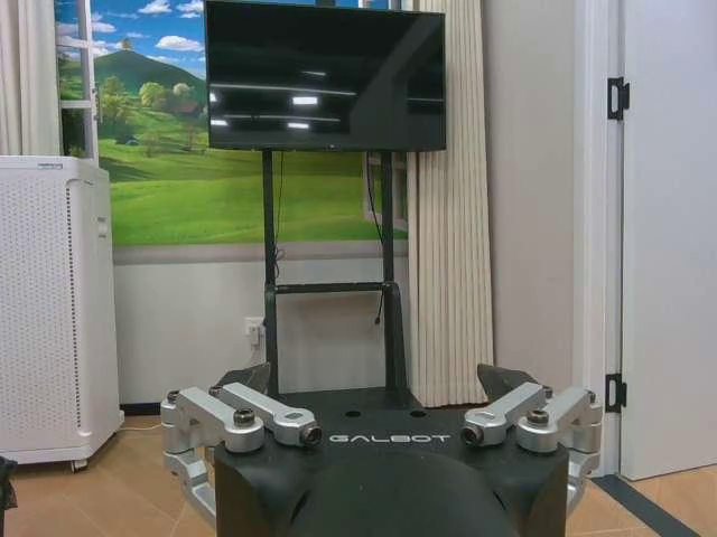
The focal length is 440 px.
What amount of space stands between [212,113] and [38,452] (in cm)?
131.8

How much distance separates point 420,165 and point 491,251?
19.81 inches

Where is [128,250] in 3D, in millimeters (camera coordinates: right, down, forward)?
(-980, -92, 1916)

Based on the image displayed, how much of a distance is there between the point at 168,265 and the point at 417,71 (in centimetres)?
134.8

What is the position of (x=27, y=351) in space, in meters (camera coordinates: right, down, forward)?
(-1.049, 0.263, 1.409)

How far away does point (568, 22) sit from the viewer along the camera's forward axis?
1407 mm

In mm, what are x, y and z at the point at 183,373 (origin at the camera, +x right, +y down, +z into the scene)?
(-761, 463, 1977)

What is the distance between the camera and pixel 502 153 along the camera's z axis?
185.4 cm

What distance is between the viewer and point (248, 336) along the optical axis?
1970 mm

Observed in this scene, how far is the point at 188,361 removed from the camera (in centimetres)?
197.6

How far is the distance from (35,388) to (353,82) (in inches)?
62.02

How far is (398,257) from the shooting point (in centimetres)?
205.0

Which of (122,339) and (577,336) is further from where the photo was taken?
(122,339)

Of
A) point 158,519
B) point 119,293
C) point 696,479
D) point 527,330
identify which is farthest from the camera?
point 119,293

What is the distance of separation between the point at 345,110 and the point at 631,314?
1250 mm

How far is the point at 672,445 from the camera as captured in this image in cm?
139.2

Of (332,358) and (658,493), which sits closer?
(658,493)

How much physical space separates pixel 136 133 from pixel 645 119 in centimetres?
191.9

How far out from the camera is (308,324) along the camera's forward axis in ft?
6.632

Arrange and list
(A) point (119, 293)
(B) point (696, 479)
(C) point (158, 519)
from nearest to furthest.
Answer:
(C) point (158, 519), (B) point (696, 479), (A) point (119, 293)

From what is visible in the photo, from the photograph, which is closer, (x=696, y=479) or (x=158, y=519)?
(x=158, y=519)

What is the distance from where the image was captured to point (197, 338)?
77.69 inches

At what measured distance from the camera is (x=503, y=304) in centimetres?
190.0
